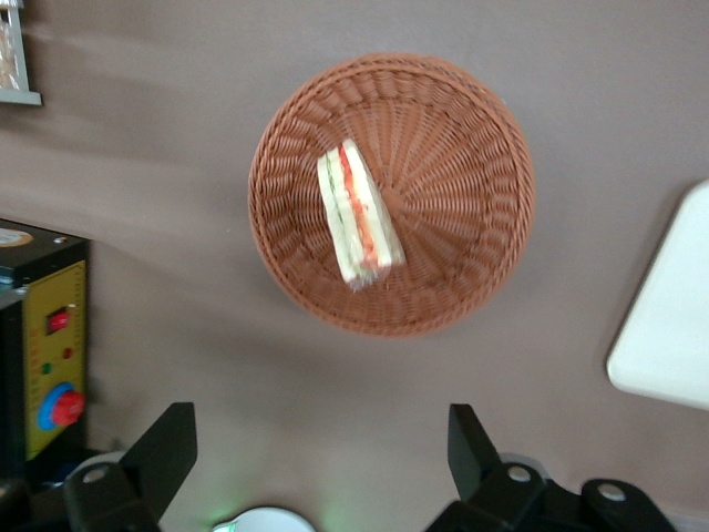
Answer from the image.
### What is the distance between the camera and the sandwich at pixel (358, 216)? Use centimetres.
40.4 centimetres

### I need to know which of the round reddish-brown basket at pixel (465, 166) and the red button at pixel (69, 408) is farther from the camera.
the red button

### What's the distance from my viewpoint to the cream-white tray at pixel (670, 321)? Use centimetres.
51.9 centimetres

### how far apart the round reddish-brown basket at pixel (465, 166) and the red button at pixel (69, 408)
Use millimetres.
559 millimetres

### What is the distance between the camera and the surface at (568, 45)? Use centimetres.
43.4 centimetres

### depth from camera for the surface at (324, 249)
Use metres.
0.504 metres

